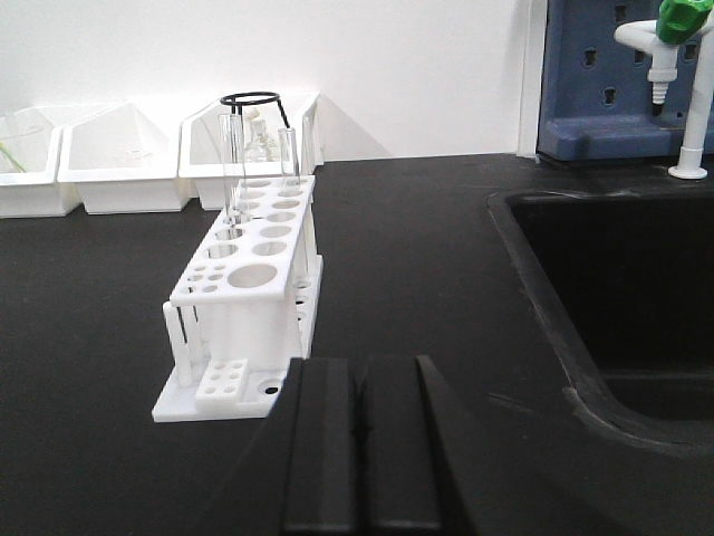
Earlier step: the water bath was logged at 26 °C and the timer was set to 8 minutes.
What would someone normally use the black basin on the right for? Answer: It is a sink, normally used for washing things and draining away liquids.
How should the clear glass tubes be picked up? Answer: Grip them gently and lift them straight up so they don't crack or knock against anything.
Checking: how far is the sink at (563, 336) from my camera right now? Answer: 43.1 centimeters.
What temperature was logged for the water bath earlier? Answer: The water bath was logged at 26 °C.
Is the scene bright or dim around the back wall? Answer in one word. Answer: Bright
